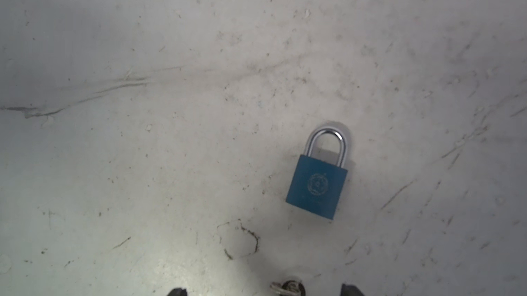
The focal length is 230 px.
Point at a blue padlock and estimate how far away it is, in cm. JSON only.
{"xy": [317, 182], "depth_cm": 11.4}
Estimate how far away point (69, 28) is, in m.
0.161
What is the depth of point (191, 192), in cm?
13.6
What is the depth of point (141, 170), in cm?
14.3
